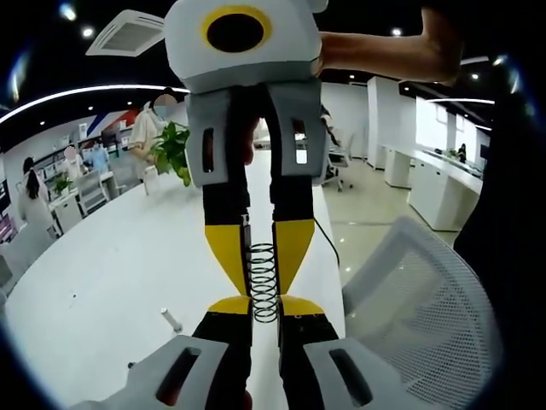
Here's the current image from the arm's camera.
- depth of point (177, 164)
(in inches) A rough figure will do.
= 24
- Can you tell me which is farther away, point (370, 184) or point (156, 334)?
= point (370, 184)
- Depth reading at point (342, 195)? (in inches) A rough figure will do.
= 104
